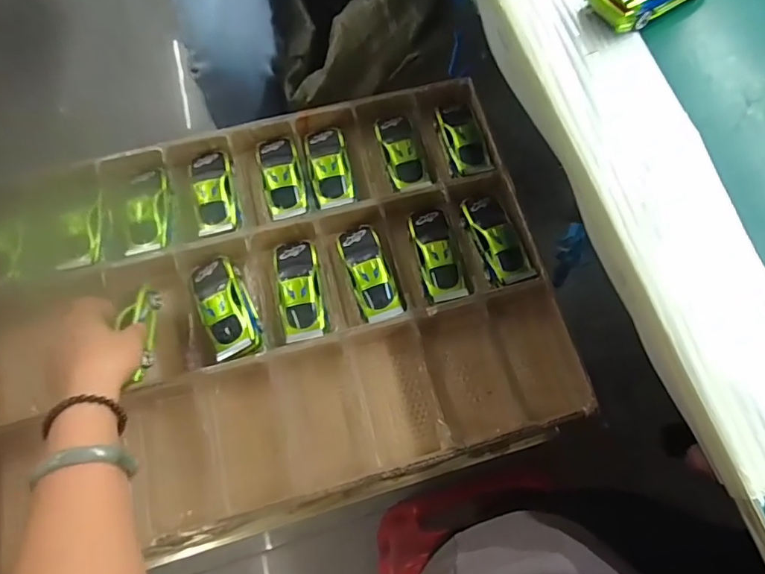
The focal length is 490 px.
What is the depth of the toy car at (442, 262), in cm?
59.4
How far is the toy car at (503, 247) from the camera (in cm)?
60.1
